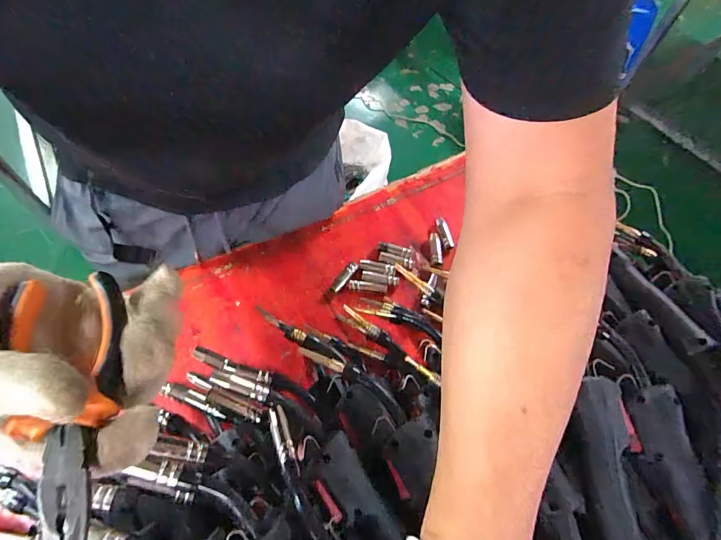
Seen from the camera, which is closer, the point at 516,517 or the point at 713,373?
the point at 516,517

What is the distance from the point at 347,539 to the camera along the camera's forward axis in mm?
328

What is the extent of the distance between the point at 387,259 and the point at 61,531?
464mm

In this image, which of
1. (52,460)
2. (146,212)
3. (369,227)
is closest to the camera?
(52,460)

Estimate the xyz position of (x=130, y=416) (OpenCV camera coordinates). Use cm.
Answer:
(-10.4, 6.6, 17.5)

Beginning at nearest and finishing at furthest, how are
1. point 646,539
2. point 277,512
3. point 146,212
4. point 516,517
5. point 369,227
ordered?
point 516,517, point 277,512, point 646,539, point 146,212, point 369,227

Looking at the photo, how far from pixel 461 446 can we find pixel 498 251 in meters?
0.12

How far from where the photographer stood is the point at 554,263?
0.24m

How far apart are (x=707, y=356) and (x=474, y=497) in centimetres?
36.2

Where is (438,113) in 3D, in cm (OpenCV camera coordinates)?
(36.5, -73.4, 190.4)

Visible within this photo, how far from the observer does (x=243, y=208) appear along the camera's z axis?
50.0 centimetres

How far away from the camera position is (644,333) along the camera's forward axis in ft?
1.47

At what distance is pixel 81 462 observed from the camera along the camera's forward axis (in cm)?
17.4

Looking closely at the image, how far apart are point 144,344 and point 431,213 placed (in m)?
0.52

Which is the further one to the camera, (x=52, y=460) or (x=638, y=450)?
(x=638, y=450)

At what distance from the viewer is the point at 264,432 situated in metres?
0.39

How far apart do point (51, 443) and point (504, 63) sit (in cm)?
32.1

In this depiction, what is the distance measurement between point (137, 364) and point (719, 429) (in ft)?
1.63

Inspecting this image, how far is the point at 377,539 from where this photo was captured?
12.92 inches

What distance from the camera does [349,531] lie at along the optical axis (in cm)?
33.1

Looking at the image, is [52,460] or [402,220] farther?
[402,220]

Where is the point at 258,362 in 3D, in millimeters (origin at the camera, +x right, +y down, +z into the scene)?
(-130, 118, 501)

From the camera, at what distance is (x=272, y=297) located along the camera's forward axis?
55.0cm
